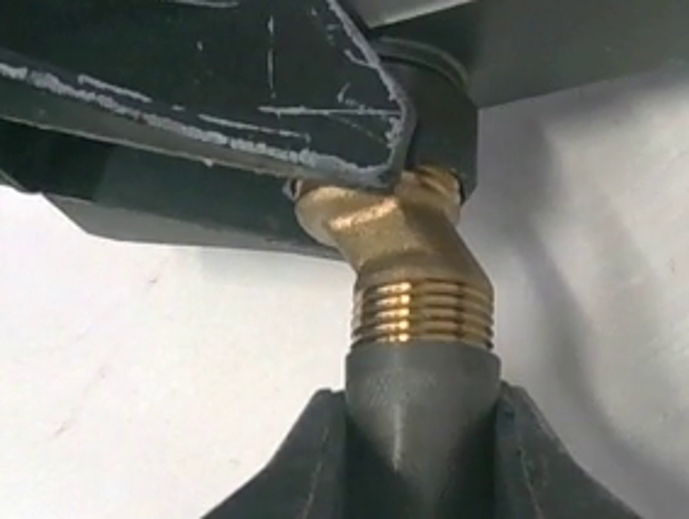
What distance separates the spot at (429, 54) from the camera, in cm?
14.7 centimetres

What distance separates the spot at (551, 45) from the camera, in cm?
14.2 centimetres

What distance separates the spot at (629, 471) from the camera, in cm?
14.9 centimetres

